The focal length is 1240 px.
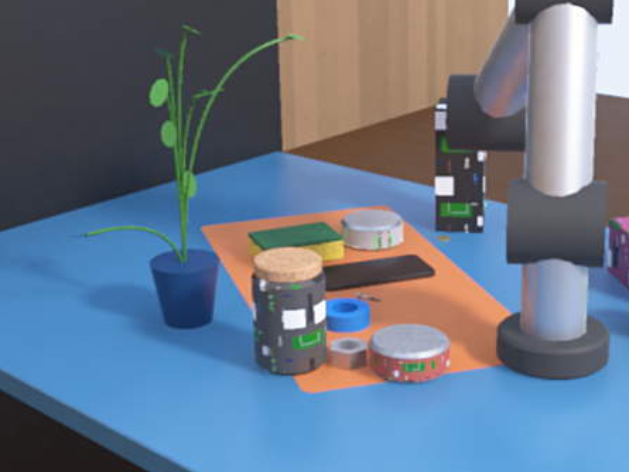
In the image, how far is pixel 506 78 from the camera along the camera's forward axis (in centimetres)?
137.0

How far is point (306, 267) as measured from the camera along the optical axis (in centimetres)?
129.0

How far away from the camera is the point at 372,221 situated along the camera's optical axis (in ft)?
5.58

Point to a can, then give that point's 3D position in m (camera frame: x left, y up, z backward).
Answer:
(409, 354), at (-0.097, -0.122, -1.288)

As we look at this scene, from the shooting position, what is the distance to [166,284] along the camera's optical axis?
4.690ft

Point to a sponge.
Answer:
(301, 238)

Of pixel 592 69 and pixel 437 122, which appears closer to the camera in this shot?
pixel 592 69

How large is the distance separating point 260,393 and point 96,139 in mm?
748

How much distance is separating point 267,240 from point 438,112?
11.66 inches

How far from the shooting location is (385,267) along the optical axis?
63.12 inches

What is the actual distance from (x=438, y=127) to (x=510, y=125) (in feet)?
0.98

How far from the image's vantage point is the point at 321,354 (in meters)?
1.33

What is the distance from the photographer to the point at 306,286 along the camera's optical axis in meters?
1.29

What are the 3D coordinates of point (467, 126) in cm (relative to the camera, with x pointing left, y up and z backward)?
(-17.4, 12.5, -142.6)

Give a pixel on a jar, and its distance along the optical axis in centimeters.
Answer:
[289, 311], 129.4 centimeters

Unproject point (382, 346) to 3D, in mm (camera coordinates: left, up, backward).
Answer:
(-71, -116, -1305)

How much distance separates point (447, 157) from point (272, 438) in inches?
25.43

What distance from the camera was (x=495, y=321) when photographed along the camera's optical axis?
1.45m
